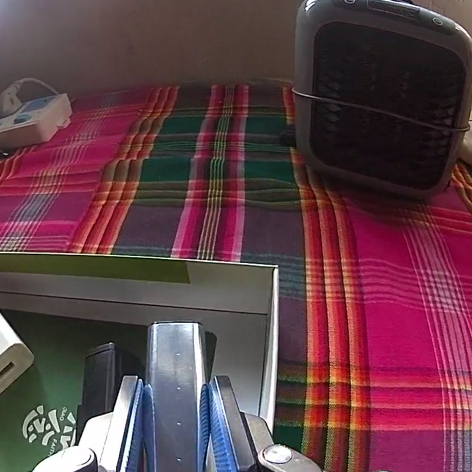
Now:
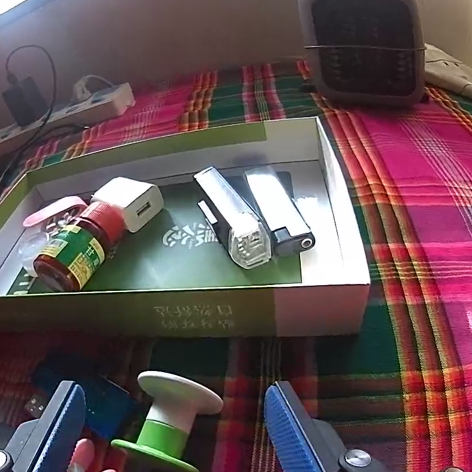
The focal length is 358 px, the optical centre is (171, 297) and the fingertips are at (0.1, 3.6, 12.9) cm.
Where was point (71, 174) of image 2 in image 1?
out of view
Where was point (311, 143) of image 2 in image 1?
[259, 295]
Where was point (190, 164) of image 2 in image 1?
[85, 290]
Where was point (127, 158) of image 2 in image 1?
[8, 267]
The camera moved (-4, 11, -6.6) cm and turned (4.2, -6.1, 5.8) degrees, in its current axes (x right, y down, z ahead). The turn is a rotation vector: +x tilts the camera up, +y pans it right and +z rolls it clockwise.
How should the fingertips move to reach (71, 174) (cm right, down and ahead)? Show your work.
Same point in image 1: out of view, so can't triangulate
Depth: about 27.4 cm
Right of the camera: about -8.2 cm
Down from the camera: about -10.1 cm
From the fingertips = (right, down, depth) - fingertips = (-8.2, -10.1, 27.4) - (0.1, 3.6, 12.9) = (-8.3, -13.7, 14.5) cm
Between the fingers? no
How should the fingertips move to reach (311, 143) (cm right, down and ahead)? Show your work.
Same point in image 1: (259, 295)
Lens distortion: too large to triangulate
Depth: about 21.5 cm
Right of the camera: about 9.5 cm
Down from the camera: about -10.5 cm
From the fingertips = (right, down, depth) - fingertips = (9.5, -10.5, 21.5) - (0.1, 3.6, 12.9) = (9.4, -14.1, 8.6) cm
Between the fingers? no
